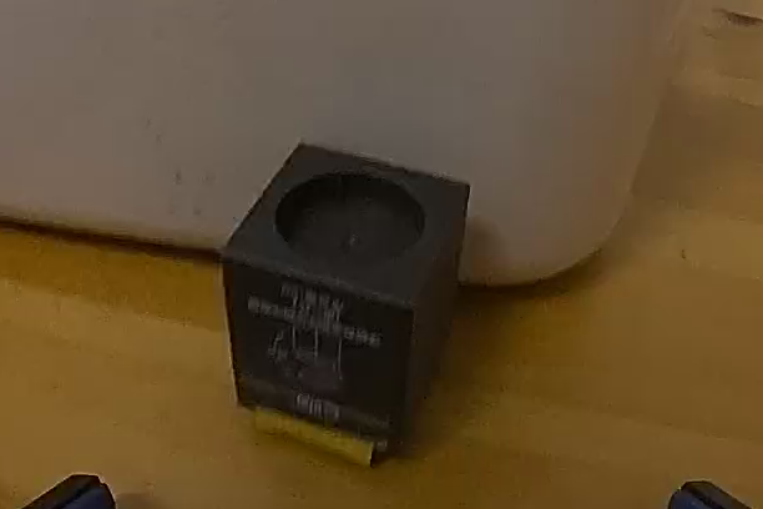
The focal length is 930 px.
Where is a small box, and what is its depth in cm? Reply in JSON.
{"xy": [347, 257], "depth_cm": 14.8}
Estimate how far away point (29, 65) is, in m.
0.161
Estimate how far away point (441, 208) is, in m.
0.154
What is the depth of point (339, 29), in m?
0.148
